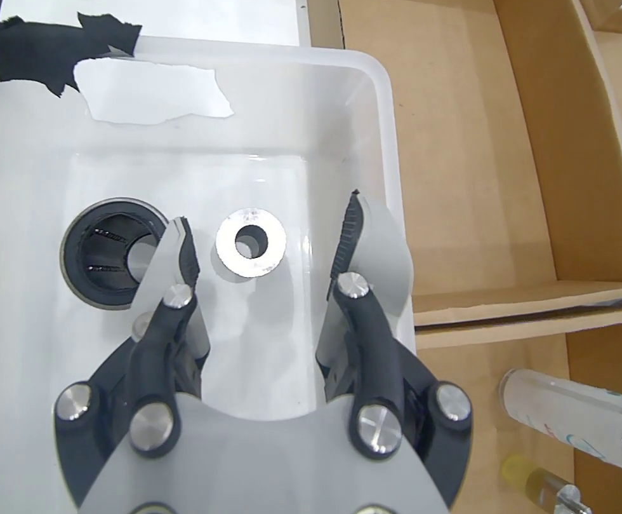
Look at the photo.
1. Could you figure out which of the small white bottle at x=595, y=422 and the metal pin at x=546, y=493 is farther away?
the metal pin
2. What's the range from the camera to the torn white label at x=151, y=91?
13.7 centimetres
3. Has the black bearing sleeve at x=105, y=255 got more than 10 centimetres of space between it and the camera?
yes
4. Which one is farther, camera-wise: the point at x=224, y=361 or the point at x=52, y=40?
the point at x=224, y=361
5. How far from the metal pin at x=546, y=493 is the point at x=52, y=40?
37.4 centimetres
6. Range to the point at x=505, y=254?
26.3 centimetres
